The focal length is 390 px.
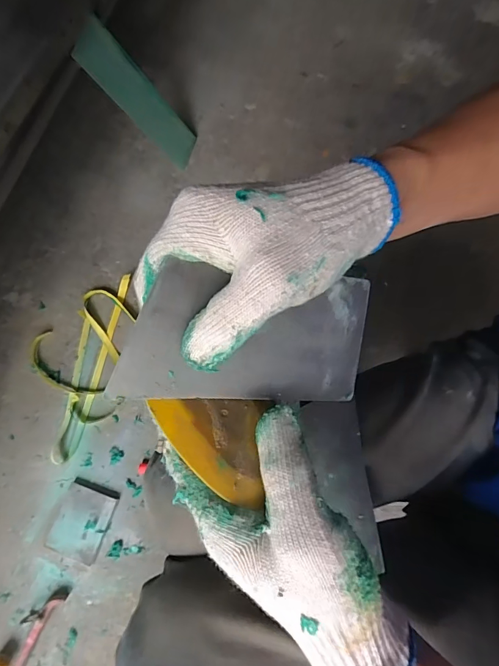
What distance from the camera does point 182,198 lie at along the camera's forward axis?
184mm

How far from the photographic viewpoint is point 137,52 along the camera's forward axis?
964mm

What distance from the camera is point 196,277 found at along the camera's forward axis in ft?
0.633

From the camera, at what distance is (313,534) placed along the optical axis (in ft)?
0.548

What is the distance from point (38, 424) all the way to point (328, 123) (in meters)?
0.931

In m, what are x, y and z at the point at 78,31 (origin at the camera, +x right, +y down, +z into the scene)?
(-0.296, -0.518, 0.671)

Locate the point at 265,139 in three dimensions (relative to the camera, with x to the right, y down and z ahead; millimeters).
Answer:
(37, -447, 912)

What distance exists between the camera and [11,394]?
768 mm

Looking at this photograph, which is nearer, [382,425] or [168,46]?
[382,425]

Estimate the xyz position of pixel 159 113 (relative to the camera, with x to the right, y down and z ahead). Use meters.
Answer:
(-0.200, -0.482, 0.861)

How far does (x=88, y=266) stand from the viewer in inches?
33.83

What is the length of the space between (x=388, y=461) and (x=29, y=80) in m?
0.741

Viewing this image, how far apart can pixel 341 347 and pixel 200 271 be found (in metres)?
0.097

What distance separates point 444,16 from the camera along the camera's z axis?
3.468 ft

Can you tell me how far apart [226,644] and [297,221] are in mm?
272

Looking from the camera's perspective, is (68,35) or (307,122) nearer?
(68,35)

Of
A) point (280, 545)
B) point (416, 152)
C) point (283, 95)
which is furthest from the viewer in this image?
point (283, 95)

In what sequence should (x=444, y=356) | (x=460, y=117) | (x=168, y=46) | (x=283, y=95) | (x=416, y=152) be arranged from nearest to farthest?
(x=416, y=152), (x=460, y=117), (x=444, y=356), (x=283, y=95), (x=168, y=46)

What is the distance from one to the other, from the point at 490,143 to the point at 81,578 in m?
0.828

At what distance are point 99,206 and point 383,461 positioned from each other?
2.655ft

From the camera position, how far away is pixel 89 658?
643mm

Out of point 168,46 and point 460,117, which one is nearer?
point 460,117

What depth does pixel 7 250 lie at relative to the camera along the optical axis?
0.851 meters
